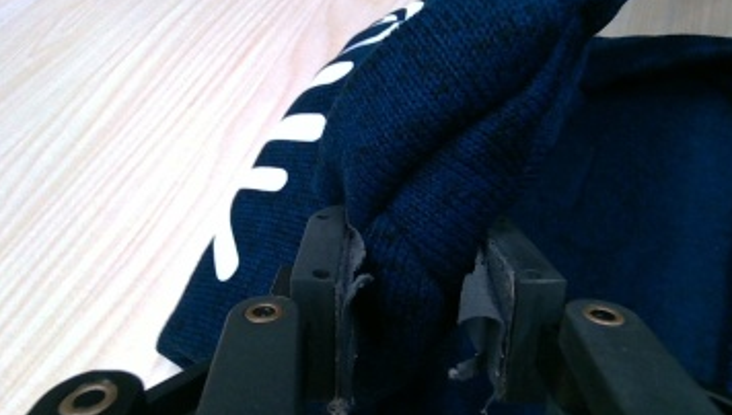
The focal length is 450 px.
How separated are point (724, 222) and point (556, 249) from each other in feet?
0.199

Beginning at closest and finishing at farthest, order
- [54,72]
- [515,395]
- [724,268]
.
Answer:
[515,395] → [724,268] → [54,72]

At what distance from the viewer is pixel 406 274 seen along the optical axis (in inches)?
3.60

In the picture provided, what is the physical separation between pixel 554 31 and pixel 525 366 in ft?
0.216

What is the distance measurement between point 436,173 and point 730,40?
0.564 feet

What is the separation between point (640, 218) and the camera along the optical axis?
6.52 inches

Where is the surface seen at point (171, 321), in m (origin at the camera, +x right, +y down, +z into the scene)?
(-0.071, 0.042, 0.161)

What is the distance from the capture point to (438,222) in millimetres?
91

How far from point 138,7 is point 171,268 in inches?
8.14

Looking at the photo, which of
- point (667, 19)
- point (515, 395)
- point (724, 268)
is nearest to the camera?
point (515, 395)

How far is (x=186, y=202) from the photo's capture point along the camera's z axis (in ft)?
0.649

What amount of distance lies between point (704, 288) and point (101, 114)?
0.923ft

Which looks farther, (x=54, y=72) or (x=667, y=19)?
(x=54, y=72)

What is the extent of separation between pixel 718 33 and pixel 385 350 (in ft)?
0.780

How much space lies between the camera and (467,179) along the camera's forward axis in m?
0.090

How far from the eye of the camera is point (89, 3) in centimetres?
30.8

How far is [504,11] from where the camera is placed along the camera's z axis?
0.085 meters

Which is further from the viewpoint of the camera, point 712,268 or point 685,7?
point 685,7

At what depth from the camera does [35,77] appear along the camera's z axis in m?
0.266

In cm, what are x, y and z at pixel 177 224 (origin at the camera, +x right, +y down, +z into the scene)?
(-8.1, 0.8, 19.2)

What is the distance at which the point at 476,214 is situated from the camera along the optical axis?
0.092 metres

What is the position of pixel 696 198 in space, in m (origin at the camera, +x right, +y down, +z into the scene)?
(0.125, -0.003, 0.167)

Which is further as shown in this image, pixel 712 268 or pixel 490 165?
pixel 712 268
